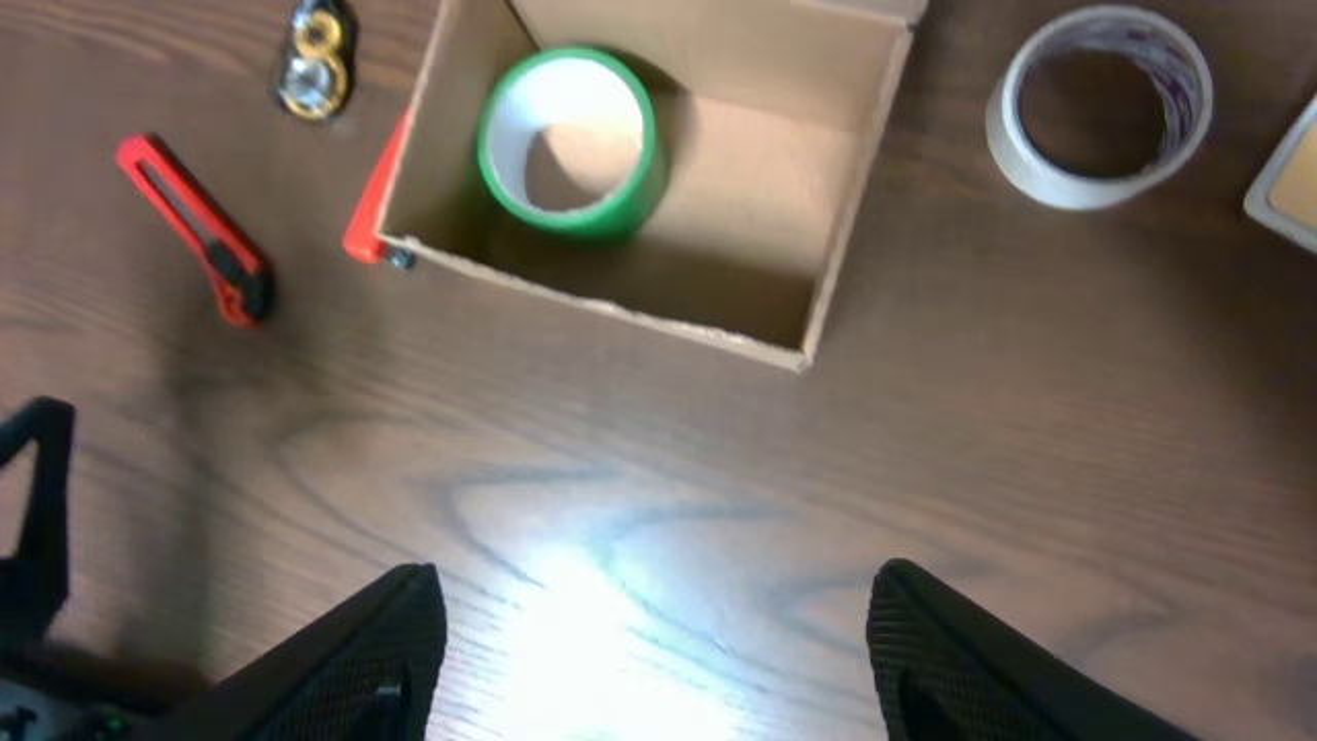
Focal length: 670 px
### Teleop here, how wide is the green tape roll near (568, 89) so I can set the jaws? Answer in a sentence.
I'd put it at 8.9cm.

### The white roll near (1118, 29) — depth? Tell me briefly.
Maybe 31.8cm.

